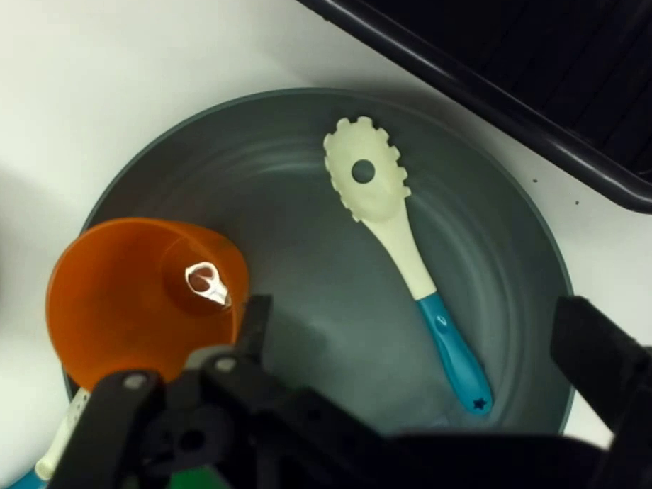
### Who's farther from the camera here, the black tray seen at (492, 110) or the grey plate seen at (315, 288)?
the grey plate

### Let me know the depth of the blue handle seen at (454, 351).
26 centimeters

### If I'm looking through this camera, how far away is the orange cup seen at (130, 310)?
25 centimeters

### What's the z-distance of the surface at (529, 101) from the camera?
26 centimeters

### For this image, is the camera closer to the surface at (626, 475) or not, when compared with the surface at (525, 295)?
yes

